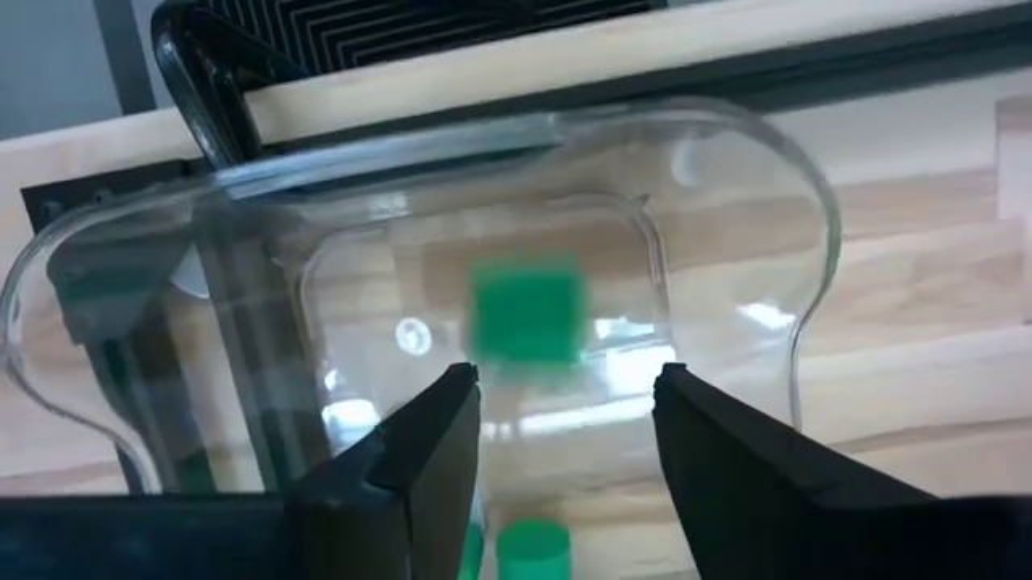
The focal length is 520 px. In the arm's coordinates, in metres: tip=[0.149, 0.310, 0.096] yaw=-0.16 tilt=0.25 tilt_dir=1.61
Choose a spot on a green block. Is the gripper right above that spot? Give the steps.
Green block: at (528, 292)
Going straight down, the gripper lands at: (559, 317)
Offset right in the picture ≈ -0.013 m
Offset up in the picture ≈ 0.010 m
Picture right, in the arm's axes = (cos(yaw), sin(yaw)) = (cos(-0.16), sin(-0.16)) = (0.987, -0.159)
Picture up, in the arm's axes = (-sin(yaw), cos(yaw)) = (0.159, 0.987)
Move = offset right × picture right + offset up × picture up = -0.013 × (0.987, -0.159) + 0.010 × (0.159, 0.987) = (-0.011, 0.012) m
Goal = tip + move = (0.149, 0.310) + (-0.011, 0.012) = (0.138, 0.322) m
Length of the move = √((-0.011)² + 0.012²) = 0.016 m
Lined up (within 0.02 m)? 0.016 < 0.02, so yes
